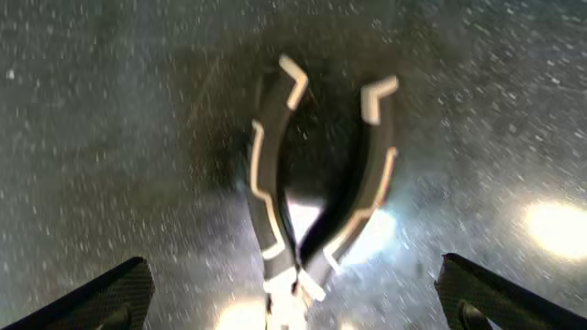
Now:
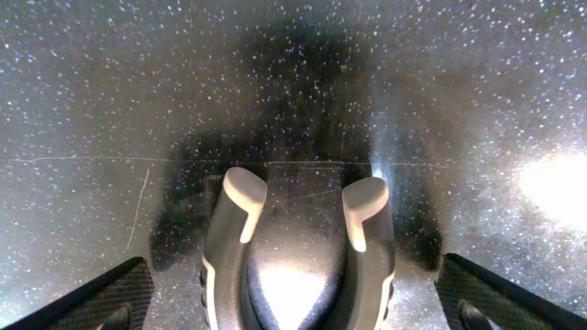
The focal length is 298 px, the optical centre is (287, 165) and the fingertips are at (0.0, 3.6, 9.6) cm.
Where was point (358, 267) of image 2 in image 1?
[370, 139]
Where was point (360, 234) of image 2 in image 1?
[377, 109]
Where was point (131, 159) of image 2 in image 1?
[207, 49]
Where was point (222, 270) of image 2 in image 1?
[270, 126]
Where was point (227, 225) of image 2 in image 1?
[278, 88]
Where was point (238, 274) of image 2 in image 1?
[282, 133]
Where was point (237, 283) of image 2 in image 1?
[280, 139]
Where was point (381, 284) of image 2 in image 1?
[386, 152]
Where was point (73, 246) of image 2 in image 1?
[145, 119]
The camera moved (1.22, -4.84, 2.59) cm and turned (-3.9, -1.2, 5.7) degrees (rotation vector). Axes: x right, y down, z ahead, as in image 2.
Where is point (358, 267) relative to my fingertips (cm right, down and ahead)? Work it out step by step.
In image 1: (370, 139)
Lens distortion: small
Corrected for the turn = (370, 139) rotated by (3.9, 1.2, -5.7) degrees = (373, 110)
Shift in y = 110 − 267 = -157 px
Pixels from centre = 110 − 165 = -55 px
Depth = (focal length × move down − pixels from centre × move ahead) ÷ shift = (298 × (-4.84) − (-55) × 2.59) ÷ (-157) = (-1442.32 − (-142.45)) ÷ (-157) = -1299.87 ÷ (-157) = 8.3 cm
Right of the camera = (x − centre x) × depth ÷ focal length = (358 − 287) × 8.3 ÷ 298 = 2.0 cm
Down from the camera = (y − centre y) × depth ÷ focal length = (267 − 165) × 8.3 ÷ 298 = 2.8 cm
From the fingertips = (right, down, depth) − fingertips = (2.0, 2.8, 8.3) − (0.0, 3.6, 9.6) = (2.0, -0.8, -1.3) cm
Between the fingers? maybe
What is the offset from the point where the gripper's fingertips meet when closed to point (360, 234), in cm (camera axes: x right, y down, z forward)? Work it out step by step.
In image 1: (377, 109)
Lens distortion: small
Corrected for the turn = (377, 109) rotated by (3.9, 1.2, -5.7) degrees = (378, 78)
Shift in y = 78 − 234 = -156 px
Pixels from centre = 78 − 165 = -87 px
Depth = (focal length × move down − pixels from centre × move ahead) ÷ shift = (298 × (-4.84) − (-87) × 2.59) ÷ (-156) = (-1442.32 − (-225.33)) ÷ (-156) = -1216.99 ÷ (-156) = 7.8 cm
Right of the camera = (x − centre x) × depth ÷ focal length = (360 − 287) × 7.8 ÷ 298 = 1.9 cm
Down from the camera = (y − centre y) × depth ÷ focal length = (234 − 165) × 7.8 ÷ 298 = 1.8 cm
From the fingertips = (right, down, depth) − fingertips = (1.9, 1.8, 7.8) − (0.0, 3.6, 9.6) = (1.9, -1.8, -1.8) cm
Between the fingers? no
